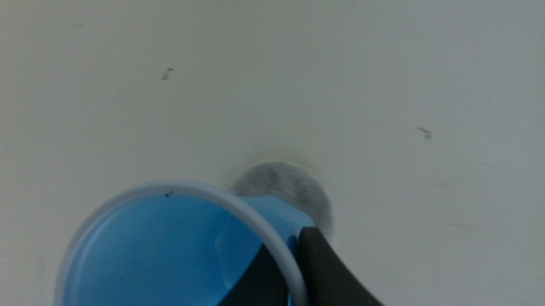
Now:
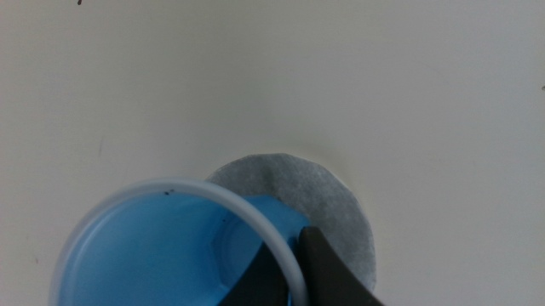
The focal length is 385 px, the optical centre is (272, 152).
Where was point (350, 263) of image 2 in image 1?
on the gripper
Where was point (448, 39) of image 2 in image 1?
[388, 106]
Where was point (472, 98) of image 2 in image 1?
[401, 138]
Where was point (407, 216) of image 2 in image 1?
[365, 202]
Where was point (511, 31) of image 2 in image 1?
[422, 103]
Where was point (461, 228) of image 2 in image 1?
[394, 209]
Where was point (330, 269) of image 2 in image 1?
on the gripper
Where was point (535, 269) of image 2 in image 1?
[434, 232]
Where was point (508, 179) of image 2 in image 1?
[420, 183]
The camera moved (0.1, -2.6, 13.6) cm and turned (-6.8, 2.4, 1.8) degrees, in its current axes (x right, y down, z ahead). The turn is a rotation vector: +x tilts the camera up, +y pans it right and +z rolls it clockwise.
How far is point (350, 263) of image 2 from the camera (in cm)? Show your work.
Same point in image 1: it moves with the camera, so can't triangulate
Depth by eye ≈ 9.2 cm
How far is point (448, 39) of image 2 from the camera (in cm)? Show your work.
Same point in image 1: (388, 106)
Lens distortion: small
Without the rotation = (388, 106) rotated by (6.8, -2.4, -1.8) degrees = (371, 56)
Disparity in x = 371 − 448 = -77 px
Pixels from centre = 371 − 272 = 99 px
Depth = (focal length × move right − pixels from centre × move ahead) ÷ disparity = (385 × 0.1 − 99 × 13.6) ÷ (-77) = (38.5 − 1346.4) ÷ (-77) = -1307.9 ÷ (-77) = 17.0 cm
